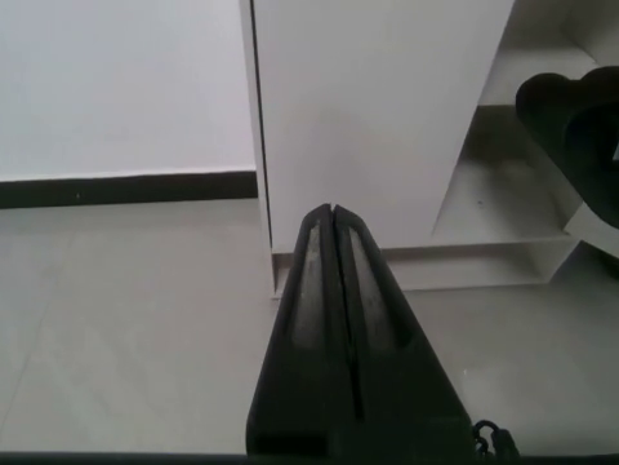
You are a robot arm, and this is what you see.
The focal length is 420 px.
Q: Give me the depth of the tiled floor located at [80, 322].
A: 59.1 cm.
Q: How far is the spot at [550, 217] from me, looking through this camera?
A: 57.8 cm.
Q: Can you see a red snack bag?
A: No.
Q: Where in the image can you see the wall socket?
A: Wall socket not found.
